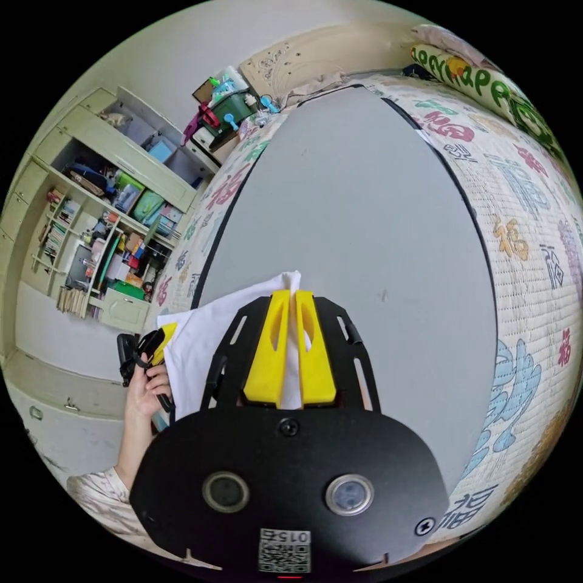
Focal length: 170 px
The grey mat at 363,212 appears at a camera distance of 263 millimetres.
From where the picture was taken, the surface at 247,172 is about 654 millimetres away.
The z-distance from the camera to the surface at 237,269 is 392 millimetres.
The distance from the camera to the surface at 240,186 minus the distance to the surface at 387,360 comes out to 412 millimetres.
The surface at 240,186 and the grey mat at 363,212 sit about 556 millimetres from each other.
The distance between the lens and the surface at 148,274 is 2534 millimetres.
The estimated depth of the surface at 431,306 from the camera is 173 millimetres.
